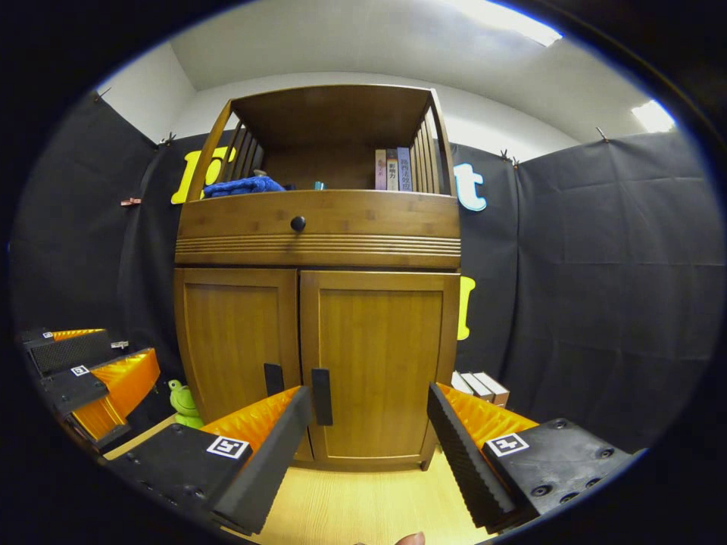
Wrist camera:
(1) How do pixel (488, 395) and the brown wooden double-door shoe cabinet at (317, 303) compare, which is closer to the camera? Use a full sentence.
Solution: In the comparison between pixel (488, 395) and the brown wooden double-door shoe cabinet at (317, 303), the closer to the camera is the brown wooden double-door shoe cabinet at (317, 303).
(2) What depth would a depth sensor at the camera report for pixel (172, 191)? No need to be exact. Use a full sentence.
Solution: From where the picture was taken, pixel (172, 191) is about 0.77 metres away.
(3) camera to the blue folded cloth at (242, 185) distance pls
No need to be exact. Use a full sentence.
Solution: The estimated depth of the blue folded cloth at (242, 185) from the camera is 0.44 metres.
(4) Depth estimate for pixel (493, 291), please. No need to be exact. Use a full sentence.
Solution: In camera coordinates, pixel (493, 291) has a depth of 1.02 metres.
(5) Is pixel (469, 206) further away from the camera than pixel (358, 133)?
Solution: Yes
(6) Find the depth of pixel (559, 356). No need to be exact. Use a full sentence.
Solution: From the viewpoint of this photo, pixel (559, 356) is 0.74 metres away.
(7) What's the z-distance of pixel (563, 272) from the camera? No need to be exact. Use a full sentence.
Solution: The depth of pixel (563, 272) is 0.79 metres.
